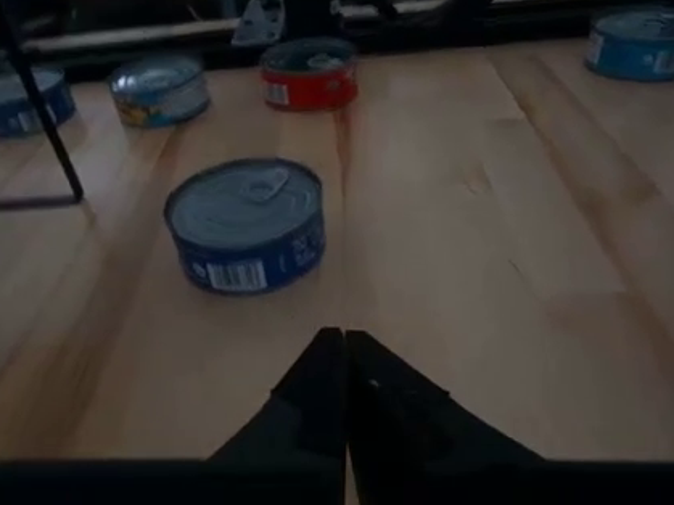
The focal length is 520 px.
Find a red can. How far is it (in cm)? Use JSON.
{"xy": [309, 82], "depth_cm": 40.9}
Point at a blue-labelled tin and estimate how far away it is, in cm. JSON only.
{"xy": [245, 206], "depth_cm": 27.3}
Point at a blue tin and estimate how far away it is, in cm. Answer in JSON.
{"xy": [160, 87], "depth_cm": 41.7}
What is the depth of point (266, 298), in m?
0.264
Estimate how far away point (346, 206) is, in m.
0.317
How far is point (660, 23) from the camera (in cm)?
41.0
